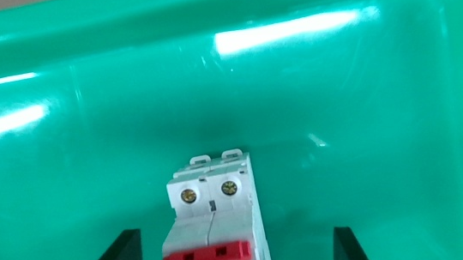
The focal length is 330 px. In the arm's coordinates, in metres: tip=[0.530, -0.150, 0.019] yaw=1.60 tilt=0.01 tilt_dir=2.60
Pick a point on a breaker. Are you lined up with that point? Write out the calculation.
Breaker: pixel (216, 256)
Where the gripper would land: (237, 234)
Offset right in the picture ≈ -0.005 m
Offset up in the picture ≈ 0.014 m, after correcting for the viewing angle (in raw pixels, the point is below the landing spot)
Picture right, in the arm's axes = (cos(yaw), sin(yaw)) = (cos(1.60), sin(1.60)) = (-0.029, 1.000)
Picture up, in the arm's axes = (-sin(yaw), cos(yaw)) = (-1.000, -0.029)
Move = offset right × picture right + offset up × picture up = -0.005 × (-0.029, 1.000) + 0.014 × (-1.000, -0.029) = (-0.014, -0.005) m
Goal = tip + move = (0.530, -0.150) + (-0.014, -0.005) = (0.516, -0.155) m
Length of the move = √((-0.014)² + (-0.005)²) = 0.015 m
Lined up (within 0.02 m)? 0.015 < 0.02, so yes
